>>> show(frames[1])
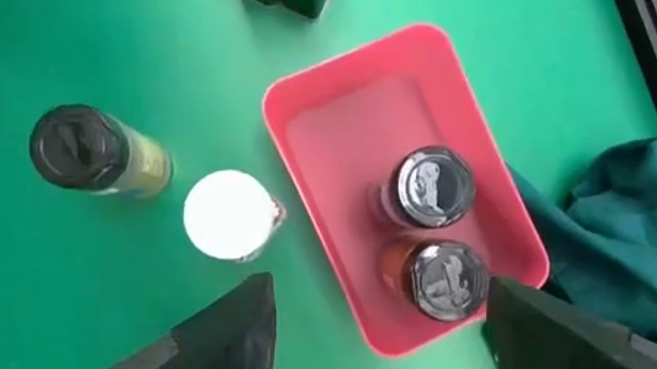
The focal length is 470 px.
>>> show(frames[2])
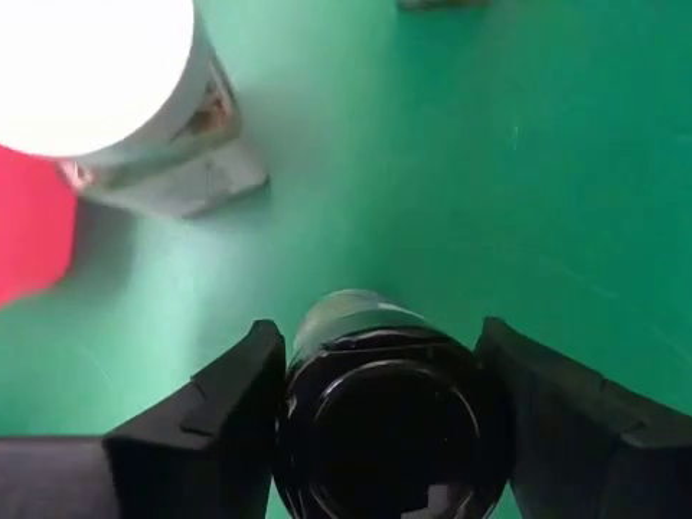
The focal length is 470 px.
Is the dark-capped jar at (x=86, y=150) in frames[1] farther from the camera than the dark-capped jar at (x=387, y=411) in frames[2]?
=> yes
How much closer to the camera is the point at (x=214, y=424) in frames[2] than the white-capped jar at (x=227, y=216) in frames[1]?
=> 187 mm
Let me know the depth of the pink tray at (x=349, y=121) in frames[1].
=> 363 mm
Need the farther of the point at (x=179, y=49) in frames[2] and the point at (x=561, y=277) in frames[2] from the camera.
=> the point at (x=561, y=277) in frames[2]
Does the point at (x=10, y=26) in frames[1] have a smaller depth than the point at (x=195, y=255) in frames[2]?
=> no
